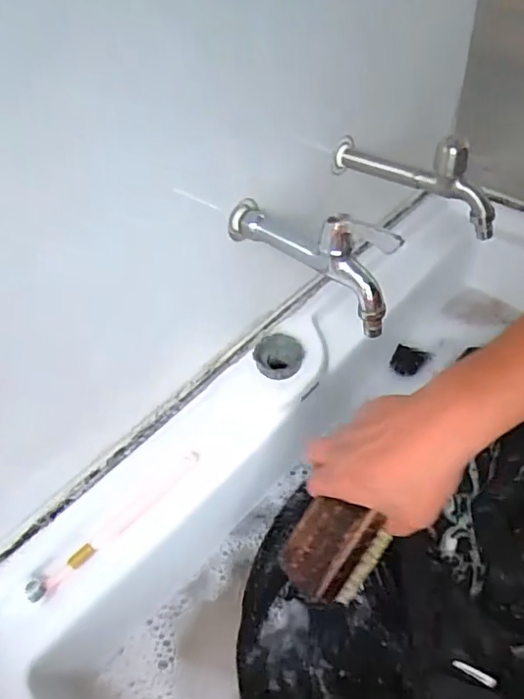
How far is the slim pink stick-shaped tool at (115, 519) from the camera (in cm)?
51.4
